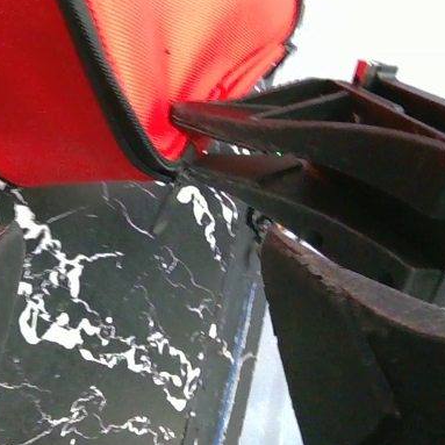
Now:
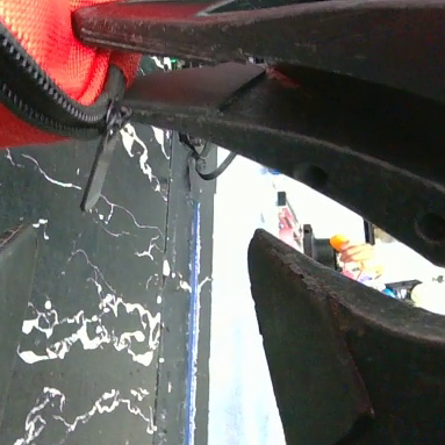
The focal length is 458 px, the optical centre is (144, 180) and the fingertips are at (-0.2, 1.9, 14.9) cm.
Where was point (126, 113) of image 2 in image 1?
[192, 172]
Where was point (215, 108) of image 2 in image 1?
[254, 181]
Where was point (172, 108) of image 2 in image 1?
[224, 176]
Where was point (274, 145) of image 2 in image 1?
[288, 212]
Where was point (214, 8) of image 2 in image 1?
[263, 115]
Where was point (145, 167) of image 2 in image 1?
[210, 237]
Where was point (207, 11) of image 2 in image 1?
[257, 116]
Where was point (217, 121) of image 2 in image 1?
[253, 189]
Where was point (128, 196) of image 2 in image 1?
[191, 257]
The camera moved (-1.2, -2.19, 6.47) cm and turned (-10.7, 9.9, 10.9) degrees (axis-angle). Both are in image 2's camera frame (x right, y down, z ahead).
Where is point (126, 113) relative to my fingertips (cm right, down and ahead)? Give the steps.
Match in image 1: (192, 172)
Lens distortion: small
With the camera's turn undone = (192, 172) rotated by (10.7, -9.9, -10.9) degrees = (102, 84)
Disparity in y = 84 - 113 = -29 px
Pixels from centre = 84 - 180 = -96 px
Depth = (focal length * move down - pixels from centre * move ahead) / disparity = (458 * (-2.19) - (-96) * 6.47) / (-29) = (-1003.02 - (-621.12)) / (-29) = -381.9 / (-29) = 13.2 cm
Right of the camera = (x - centre x) * depth / focal length = (126 - 144) * 13.2 / 458 = -0.5 cm
Down from the camera = (y - centre y) * depth / focal length = (113 - 180) * 13.2 / 458 = -1.9 cm
From the fingertips = (right, down, depth) - fingertips = (-0.5, -1.9, 13.2) - (-0.2, 1.9, 14.9) = (-0.3, -3.8, -1.7) cm
Between the fingers? no
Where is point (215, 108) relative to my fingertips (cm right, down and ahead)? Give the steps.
Match in image 1: (254, 181)
Lens distortion: small
With the camera's turn undone = (254, 181) rotated by (10.7, -9.9, -10.9) degrees = (165, 82)
Disparity in x = 165 - 215 = -50 px
Pixels from centre = 165 - 144 = 21 px
Depth = (focal length * move right - pixels from centre * move ahead) / disparity = (458 * (-1.2) - 21 * 6.47) / (-50) = (-549.6 - 135.87) / (-50) = -685.47 / (-50) = 13.7 cm
Right of the camera = (x - centre x) * depth / focal length = (215 - 144) * 13.7 / 458 = 2.1 cm
Down from the camera = (y - centre y) * depth / focal length = (108 - 180) * 13.7 / 458 = -2.2 cm
From the fingertips = (right, down, depth) - fingertips = (2.1, -2.2, 13.7) - (-0.2, 1.9, 14.9) = (2.3, -4.1, -1.2) cm
Between the fingers? no
